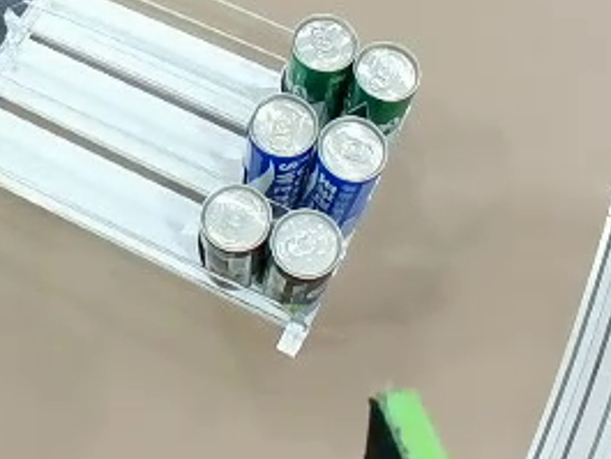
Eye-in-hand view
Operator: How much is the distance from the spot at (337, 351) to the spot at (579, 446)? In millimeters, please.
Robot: about 323 millimeters
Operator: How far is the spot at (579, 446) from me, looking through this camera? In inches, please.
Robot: about 32.7 inches
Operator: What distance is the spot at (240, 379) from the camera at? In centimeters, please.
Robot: about 68.0 centimeters
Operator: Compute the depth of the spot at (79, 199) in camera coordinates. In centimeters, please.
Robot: about 70.6 centimeters
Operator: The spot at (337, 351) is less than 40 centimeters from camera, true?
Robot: nope
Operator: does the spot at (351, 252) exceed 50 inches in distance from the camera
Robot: nope
